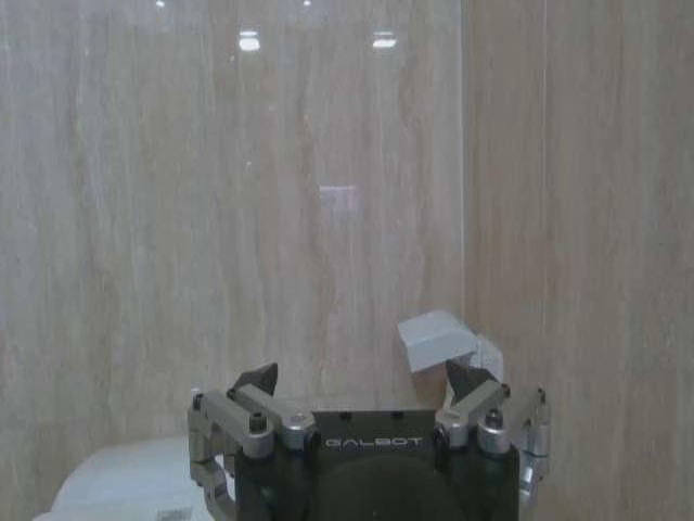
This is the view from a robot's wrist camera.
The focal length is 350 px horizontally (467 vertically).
The depth at the spot at (628, 138) is 29.2 centimeters.
The spot at (225, 443) lies at roughly 15.2 centimeters from the camera.
A string stretched from the spot at (181, 294) to the spot at (614, 266) would measure 56.7 centimeters.
